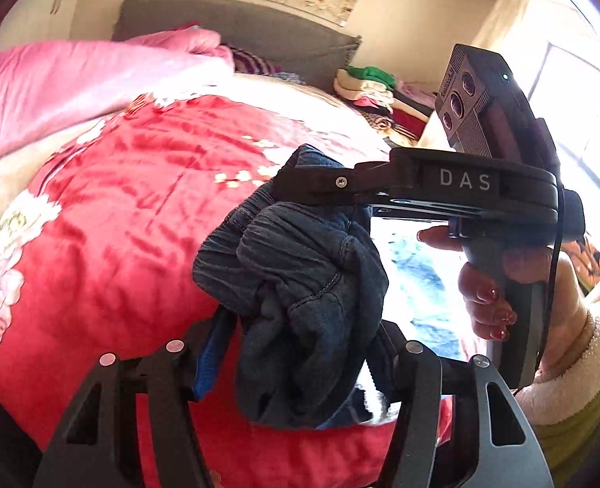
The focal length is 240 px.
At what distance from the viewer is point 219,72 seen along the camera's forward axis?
29.73 inches

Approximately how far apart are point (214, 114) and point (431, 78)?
231.1 cm

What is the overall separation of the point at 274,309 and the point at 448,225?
10.9 centimetres

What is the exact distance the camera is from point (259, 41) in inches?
55.28

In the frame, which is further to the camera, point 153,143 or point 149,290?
point 153,143

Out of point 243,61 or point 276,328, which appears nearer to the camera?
point 276,328

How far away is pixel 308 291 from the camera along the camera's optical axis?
0.275 ft

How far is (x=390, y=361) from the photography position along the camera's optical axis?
7.1 centimetres

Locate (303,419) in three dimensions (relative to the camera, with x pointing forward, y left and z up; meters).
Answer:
(0.089, -0.002, -0.079)

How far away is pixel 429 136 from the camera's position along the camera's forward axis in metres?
1.571

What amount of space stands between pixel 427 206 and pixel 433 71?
2585 millimetres

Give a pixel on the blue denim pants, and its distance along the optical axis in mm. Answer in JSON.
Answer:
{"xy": [294, 273], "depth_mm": 86}

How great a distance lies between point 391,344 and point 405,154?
0.065 m

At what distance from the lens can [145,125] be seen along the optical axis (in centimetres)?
34.4

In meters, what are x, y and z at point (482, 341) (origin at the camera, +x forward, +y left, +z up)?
(0.268, -0.276, -0.148)

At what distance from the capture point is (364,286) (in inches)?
3.45

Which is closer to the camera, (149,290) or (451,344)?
(149,290)

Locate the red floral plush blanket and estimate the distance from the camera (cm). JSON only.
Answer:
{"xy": [108, 233], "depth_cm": 17.9}

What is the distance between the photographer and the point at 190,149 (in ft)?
1.007
